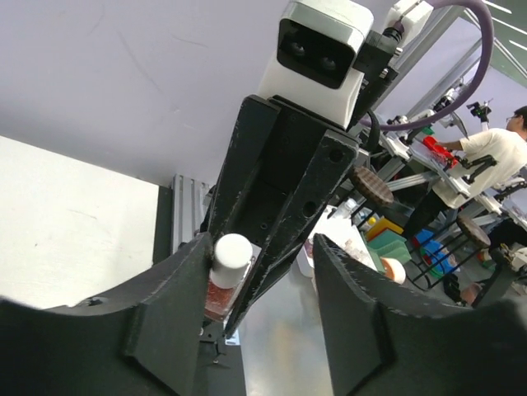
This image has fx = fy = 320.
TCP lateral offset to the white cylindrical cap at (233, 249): 12 mm to the left
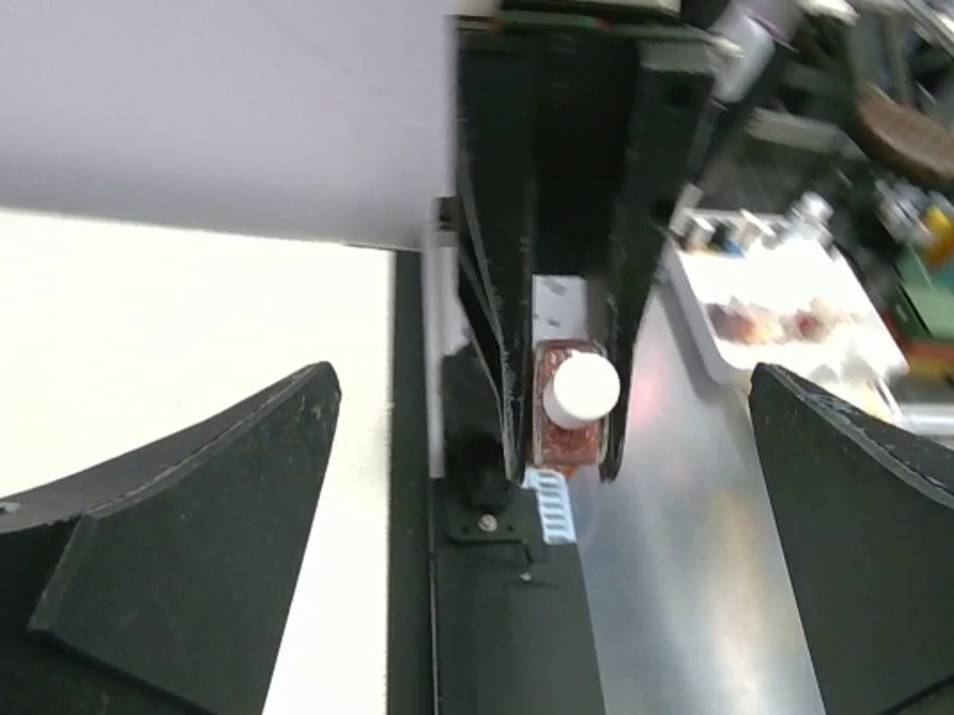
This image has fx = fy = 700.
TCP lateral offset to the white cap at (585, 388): 10 mm to the right
